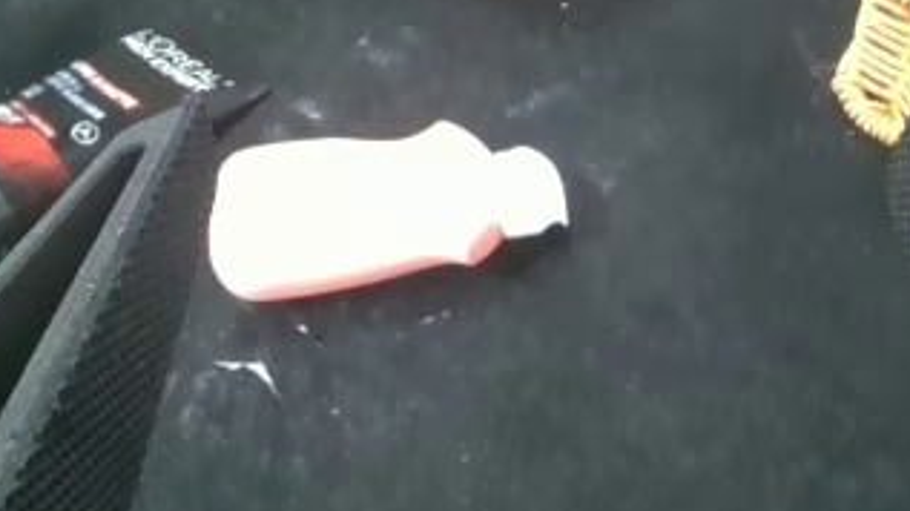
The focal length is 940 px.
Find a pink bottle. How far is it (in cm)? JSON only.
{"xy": [345, 213], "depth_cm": 30.2}
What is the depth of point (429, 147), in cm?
31.2
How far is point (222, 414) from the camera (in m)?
0.303
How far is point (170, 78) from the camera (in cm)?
37.1
